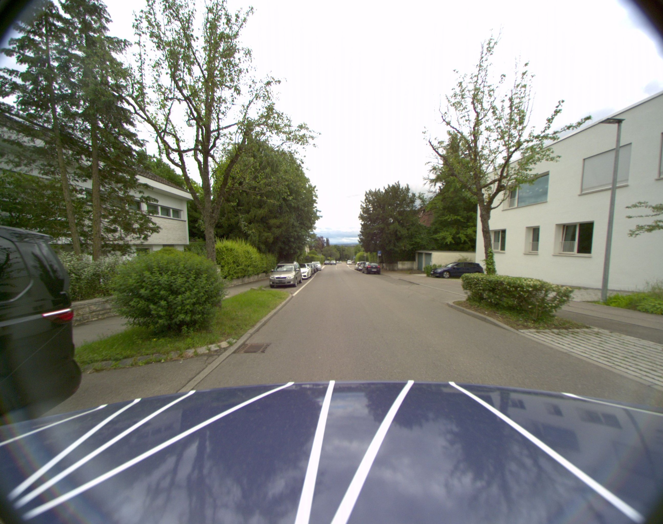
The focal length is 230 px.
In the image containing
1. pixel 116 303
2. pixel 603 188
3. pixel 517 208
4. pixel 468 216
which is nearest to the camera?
pixel 116 303

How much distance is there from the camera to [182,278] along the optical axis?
4.25 meters

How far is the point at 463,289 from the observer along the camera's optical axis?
7.72 meters

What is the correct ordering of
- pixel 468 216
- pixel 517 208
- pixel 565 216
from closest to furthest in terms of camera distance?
pixel 565 216
pixel 517 208
pixel 468 216

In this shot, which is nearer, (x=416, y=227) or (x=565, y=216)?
(x=565, y=216)

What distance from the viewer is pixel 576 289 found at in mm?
12038

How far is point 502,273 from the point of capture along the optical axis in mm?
18810

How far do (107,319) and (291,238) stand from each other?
850 inches

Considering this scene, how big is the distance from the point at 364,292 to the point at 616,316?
8.29 m

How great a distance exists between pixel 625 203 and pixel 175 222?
26.1 meters

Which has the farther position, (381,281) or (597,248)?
(381,281)

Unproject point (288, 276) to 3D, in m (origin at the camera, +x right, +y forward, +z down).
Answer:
(-2.65, 14.02, 0.75)

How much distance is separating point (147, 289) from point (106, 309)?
60 cm

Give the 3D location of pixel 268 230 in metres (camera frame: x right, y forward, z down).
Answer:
(-5.69, 20.51, -2.98)

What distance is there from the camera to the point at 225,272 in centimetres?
1331

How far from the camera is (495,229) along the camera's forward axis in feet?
64.2

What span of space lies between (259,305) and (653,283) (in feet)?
53.2

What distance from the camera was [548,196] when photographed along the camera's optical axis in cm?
1458

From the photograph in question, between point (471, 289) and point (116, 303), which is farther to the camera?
point (471, 289)

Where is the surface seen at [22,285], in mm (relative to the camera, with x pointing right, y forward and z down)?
(-2522, 1890, 171)

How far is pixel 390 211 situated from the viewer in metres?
29.6

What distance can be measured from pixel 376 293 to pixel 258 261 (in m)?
10.2

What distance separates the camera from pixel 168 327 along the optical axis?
3952 mm
